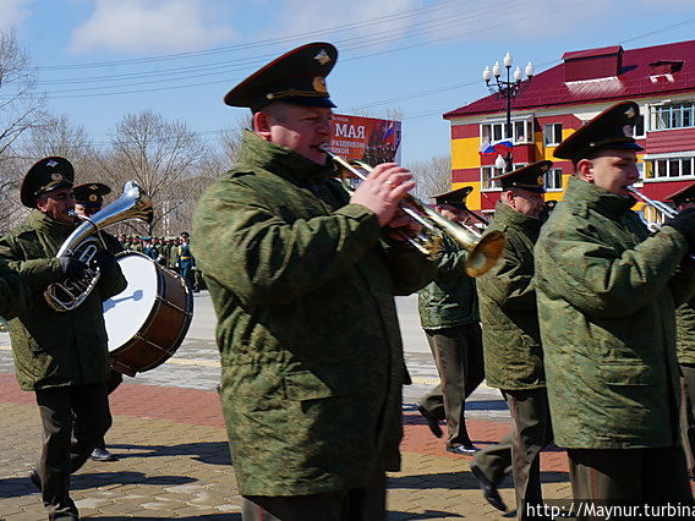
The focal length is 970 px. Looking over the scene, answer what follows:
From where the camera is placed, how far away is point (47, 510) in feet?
20.3

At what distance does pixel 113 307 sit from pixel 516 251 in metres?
3.73

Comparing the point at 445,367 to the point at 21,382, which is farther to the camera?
the point at 445,367

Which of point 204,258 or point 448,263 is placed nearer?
point 204,258

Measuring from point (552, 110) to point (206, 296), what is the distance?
3318cm

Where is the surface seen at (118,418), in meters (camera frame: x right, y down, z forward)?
(-2.34, 1.61, 9.82)

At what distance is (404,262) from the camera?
12.1 ft

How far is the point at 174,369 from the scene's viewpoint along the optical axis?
1310 centimetres

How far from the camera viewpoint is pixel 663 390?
4.41m

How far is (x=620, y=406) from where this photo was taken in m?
4.36

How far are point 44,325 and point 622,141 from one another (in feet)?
13.1

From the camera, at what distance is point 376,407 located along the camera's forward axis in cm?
338

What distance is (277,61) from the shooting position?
3520 mm

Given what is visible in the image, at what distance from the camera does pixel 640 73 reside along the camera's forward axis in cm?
5525

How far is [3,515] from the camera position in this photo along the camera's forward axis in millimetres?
6447

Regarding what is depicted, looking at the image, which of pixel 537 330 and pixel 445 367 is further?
pixel 445 367

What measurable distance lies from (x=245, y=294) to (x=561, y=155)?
241cm

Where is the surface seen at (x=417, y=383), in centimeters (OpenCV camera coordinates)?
(83, 146, 1146)

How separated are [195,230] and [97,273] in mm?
3418

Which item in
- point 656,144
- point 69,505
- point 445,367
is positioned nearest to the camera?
point 69,505

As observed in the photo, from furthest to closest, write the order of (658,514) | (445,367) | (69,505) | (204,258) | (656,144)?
(656,144) > (445,367) > (69,505) > (658,514) > (204,258)

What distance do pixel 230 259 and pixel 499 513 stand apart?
3.85 m

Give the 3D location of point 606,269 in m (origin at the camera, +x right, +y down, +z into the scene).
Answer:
(1.16, 0.04, 4.34)
